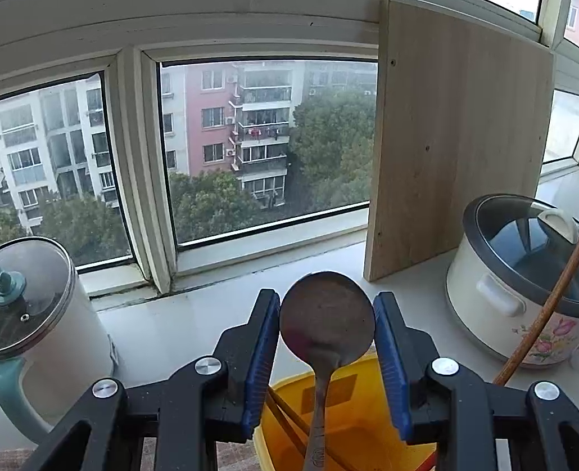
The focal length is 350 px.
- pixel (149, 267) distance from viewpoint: 47.8 cm
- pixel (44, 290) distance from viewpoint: 27.8 cm
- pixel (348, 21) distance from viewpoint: 35.7 cm
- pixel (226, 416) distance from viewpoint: 7.1 cm
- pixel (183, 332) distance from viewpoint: 44.0 cm
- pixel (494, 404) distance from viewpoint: 6.4 cm
